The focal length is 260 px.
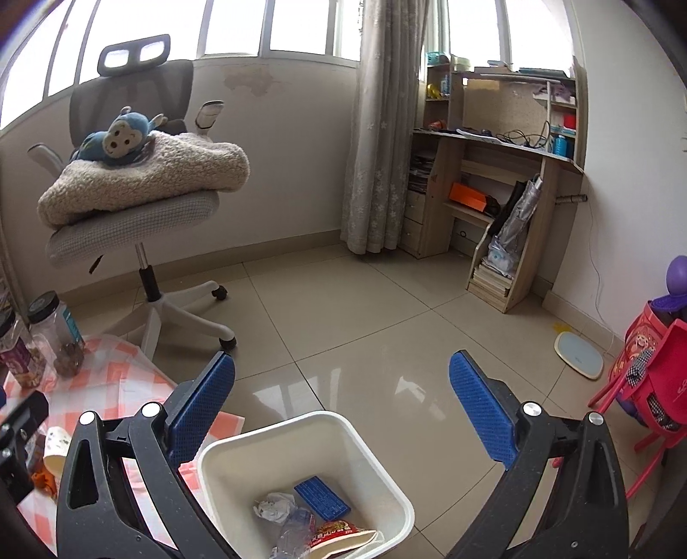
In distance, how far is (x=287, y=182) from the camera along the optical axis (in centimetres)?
127.8

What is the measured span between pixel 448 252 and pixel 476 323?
2.357 feet

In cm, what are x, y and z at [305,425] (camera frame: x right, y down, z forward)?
(-5.5, 20.5, 33.7)

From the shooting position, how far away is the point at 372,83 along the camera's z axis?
946 millimetres

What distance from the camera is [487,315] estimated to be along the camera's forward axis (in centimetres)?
101.3

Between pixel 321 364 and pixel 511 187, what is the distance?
49.27 inches

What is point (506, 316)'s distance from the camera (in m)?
1.012

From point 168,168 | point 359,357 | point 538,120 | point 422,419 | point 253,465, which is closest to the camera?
point 253,465

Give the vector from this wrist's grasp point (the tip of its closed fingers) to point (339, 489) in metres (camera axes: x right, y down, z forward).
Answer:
(-0.008, 0.374, 0.276)

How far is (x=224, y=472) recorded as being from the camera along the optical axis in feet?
0.941

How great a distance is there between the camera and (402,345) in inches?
34.12

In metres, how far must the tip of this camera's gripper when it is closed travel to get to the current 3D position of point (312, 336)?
0.778

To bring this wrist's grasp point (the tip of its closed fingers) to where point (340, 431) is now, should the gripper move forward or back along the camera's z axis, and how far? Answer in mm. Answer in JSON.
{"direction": "forward", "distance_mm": 211}

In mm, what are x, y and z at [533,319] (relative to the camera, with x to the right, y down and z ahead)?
(870, 176, 982)

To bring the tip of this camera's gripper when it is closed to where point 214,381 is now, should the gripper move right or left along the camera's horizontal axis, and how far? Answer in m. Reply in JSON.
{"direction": "left", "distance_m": 0.051}

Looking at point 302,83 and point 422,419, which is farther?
point 302,83

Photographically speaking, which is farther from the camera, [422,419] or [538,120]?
[538,120]

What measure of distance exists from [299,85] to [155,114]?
0.729 metres

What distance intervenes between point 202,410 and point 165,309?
83.0 cm

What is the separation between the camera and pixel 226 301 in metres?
1.027

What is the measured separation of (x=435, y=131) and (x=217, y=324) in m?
1.301

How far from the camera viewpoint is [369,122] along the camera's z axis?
1.044 meters

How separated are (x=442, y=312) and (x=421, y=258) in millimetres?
516

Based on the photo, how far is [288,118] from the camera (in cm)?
111.5

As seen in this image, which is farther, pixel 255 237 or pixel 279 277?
pixel 255 237

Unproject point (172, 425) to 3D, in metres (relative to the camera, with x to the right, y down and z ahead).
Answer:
(-0.054, 0.045, 0.061)

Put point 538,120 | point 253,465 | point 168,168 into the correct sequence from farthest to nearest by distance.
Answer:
point 538,120 > point 168,168 > point 253,465
